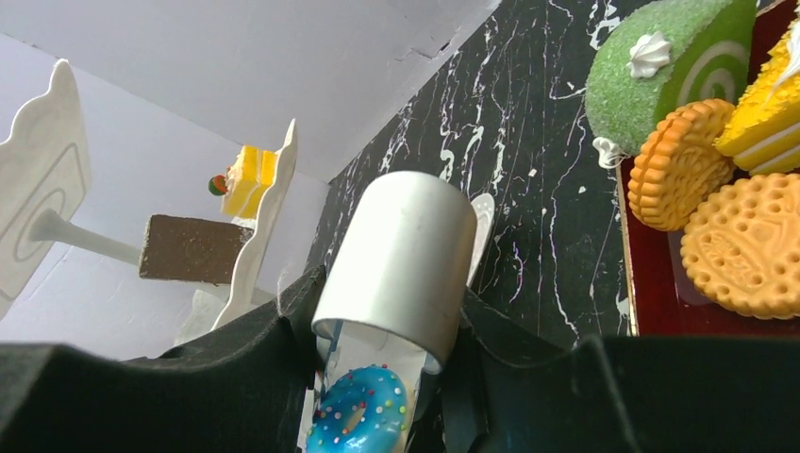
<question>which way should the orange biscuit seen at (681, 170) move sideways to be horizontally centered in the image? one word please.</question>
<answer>Left</answer>
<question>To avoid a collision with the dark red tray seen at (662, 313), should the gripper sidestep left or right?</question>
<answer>Left</answer>
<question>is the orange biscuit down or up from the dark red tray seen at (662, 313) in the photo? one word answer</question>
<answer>Up</answer>
